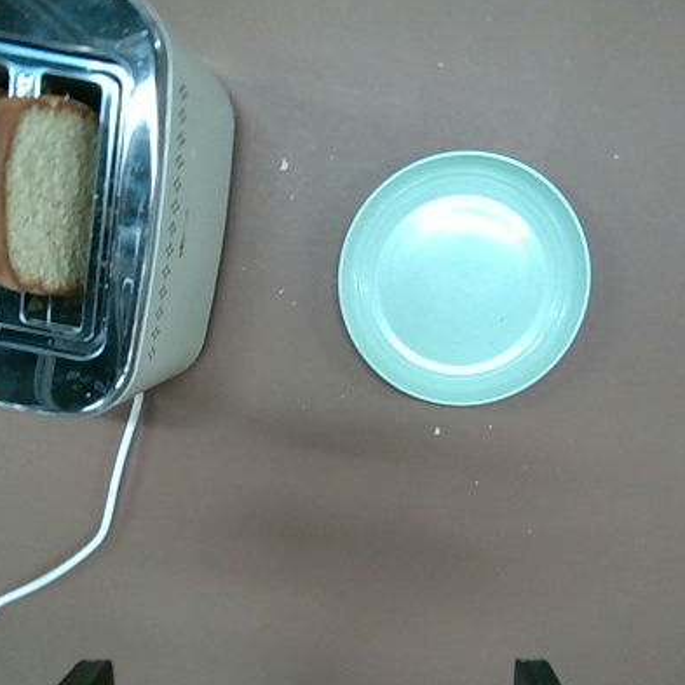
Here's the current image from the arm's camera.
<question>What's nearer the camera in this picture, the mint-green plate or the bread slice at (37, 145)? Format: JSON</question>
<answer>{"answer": "bread slice"}</answer>
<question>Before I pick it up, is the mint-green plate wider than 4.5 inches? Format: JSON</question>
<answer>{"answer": true}</answer>
